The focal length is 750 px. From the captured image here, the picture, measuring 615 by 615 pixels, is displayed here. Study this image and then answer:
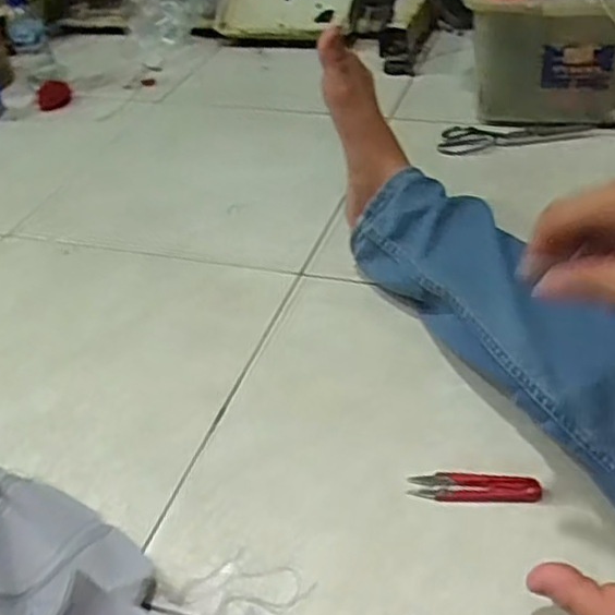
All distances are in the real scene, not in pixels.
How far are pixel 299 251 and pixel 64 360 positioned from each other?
0.289 metres

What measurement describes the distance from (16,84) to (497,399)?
1.175 metres

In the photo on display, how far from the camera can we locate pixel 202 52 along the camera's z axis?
1425 mm

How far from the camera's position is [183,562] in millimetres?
582

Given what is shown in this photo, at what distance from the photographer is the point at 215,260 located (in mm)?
902

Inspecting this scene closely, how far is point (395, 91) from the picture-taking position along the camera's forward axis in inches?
48.97

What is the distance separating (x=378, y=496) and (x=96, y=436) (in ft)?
0.886

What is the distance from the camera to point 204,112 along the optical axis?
1.182 m

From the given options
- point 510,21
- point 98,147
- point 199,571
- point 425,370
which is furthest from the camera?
point 98,147

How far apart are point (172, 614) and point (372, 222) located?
43.4 cm

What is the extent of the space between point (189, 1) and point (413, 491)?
1183mm

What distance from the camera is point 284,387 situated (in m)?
0.712

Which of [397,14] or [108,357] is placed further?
[397,14]

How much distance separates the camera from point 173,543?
0.595 metres

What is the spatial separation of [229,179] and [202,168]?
0.143ft

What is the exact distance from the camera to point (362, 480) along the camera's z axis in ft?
2.053

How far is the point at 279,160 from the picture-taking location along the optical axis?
1.044 meters

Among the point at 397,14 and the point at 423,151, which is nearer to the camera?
the point at 423,151

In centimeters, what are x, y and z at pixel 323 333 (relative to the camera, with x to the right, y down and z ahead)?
(1.6, 2.6, 76.9)

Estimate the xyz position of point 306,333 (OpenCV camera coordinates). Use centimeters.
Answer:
(0.0, 2.6, 77.0)

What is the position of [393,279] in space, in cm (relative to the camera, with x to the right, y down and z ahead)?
(9.0, -2.9, 77.7)

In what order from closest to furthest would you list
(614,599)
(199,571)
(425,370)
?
(614,599) < (199,571) < (425,370)
